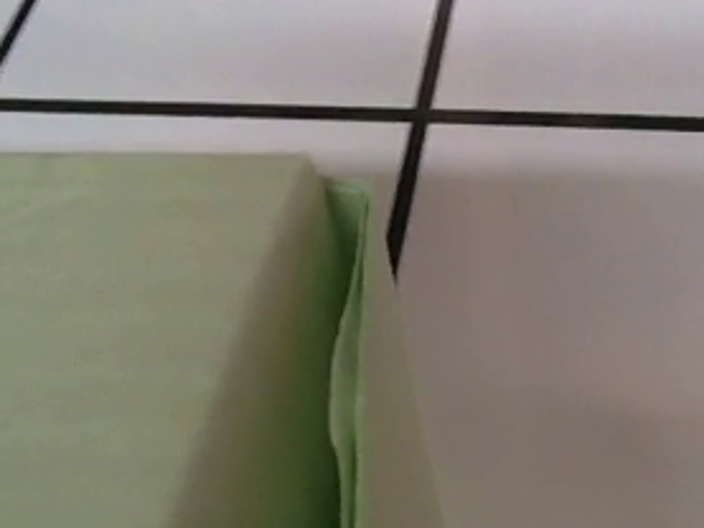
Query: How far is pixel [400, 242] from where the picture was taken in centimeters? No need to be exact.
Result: Approximately 19 cm.
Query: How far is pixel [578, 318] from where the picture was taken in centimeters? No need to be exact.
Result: Approximately 17 cm.
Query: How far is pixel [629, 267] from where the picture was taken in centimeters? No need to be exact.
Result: Approximately 17 cm.
